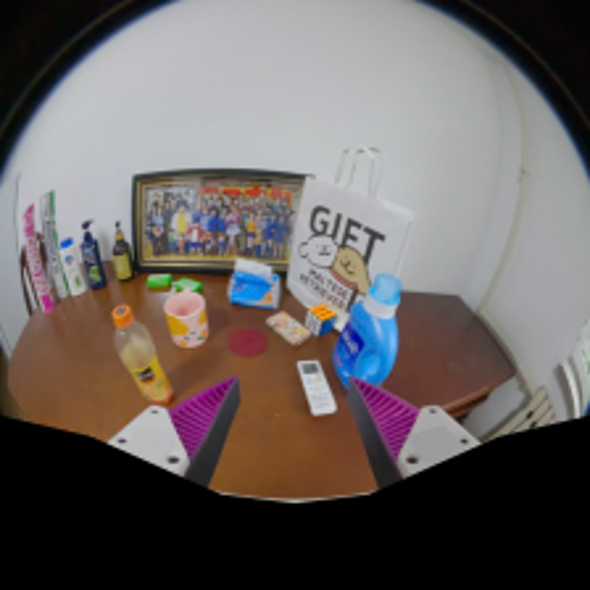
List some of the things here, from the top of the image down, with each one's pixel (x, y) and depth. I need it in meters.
1. framed group photo: [204, 219], 0.676 m
2. white gift bag: [343, 238], 0.524 m
3. green box: [156, 280], 0.642 m
4. blue tissue pack: [246, 288], 0.631 m
5. yellow and white cup: [185, 312], 0.514 m
6. rubik's cube: [320, 320], 0.559 m
7. red round coaster: [248, 343], 0.527 m
8. blue detergent bottle: [367, 346], 0.392 m
9. orange drink bottle: [135, 348], 0.273 m
10. white remote control: [320, 399], 0.408 m

